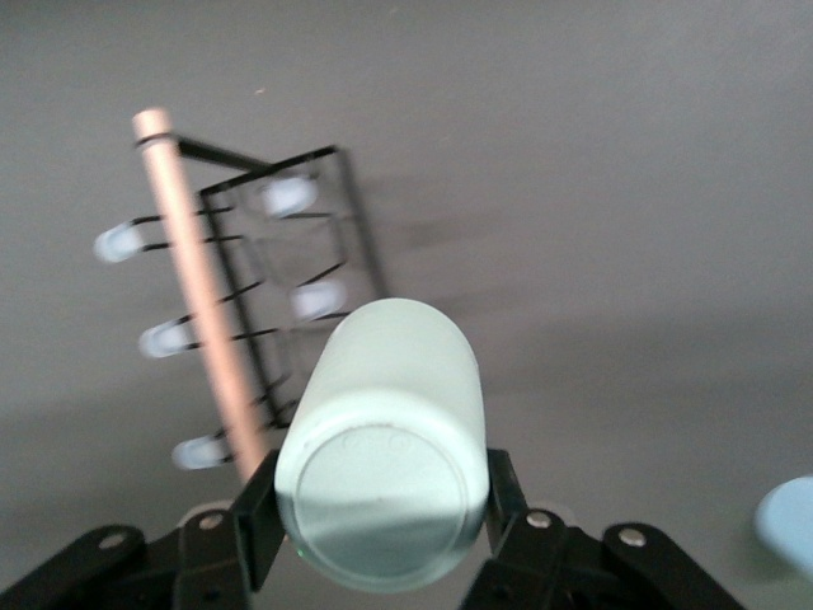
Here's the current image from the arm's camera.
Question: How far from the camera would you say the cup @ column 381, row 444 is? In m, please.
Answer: 0.120 m

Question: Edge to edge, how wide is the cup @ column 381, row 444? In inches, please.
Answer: 2.1 in

